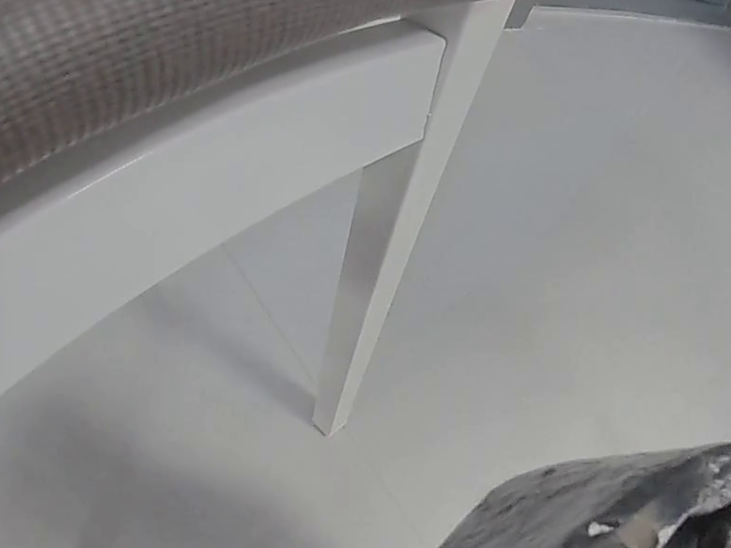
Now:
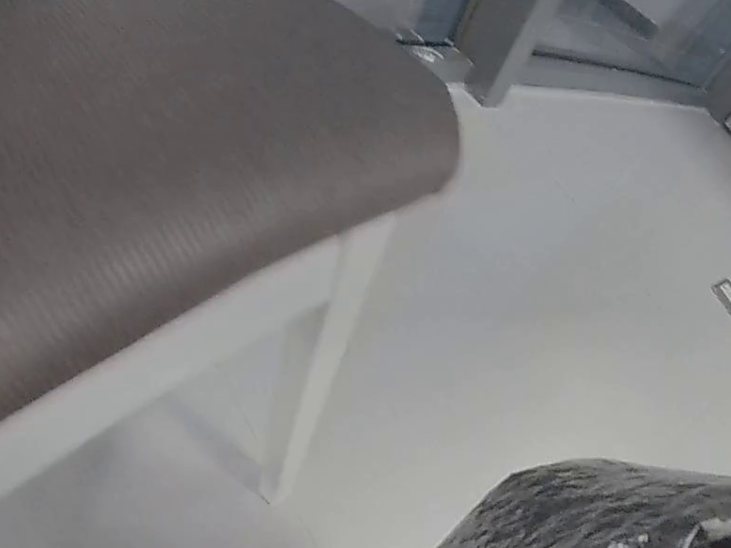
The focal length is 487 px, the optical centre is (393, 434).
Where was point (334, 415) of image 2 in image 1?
[383, 342]
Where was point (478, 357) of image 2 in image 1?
[528, 276]
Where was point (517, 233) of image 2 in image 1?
[553, 151]
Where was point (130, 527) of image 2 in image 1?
[177, 472]
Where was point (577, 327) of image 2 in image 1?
[625, 244]
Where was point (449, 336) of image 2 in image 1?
[496, 256]
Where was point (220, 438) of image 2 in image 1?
[265, 372]
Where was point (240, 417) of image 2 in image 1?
[284, 349]
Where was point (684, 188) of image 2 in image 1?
[716, 106]
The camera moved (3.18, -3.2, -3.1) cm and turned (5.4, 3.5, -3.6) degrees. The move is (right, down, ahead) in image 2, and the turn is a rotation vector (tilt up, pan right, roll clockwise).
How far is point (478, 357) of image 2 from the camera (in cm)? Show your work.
In image 1: (528, 276)
Lens distortion: too large to triangulate
Depth by eye: about 68.0 cm
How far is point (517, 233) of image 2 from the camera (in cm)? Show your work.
In image 1: (553, 151)
Lens distortion: too large to triangulate
Depth by eye: about 81.9 cm
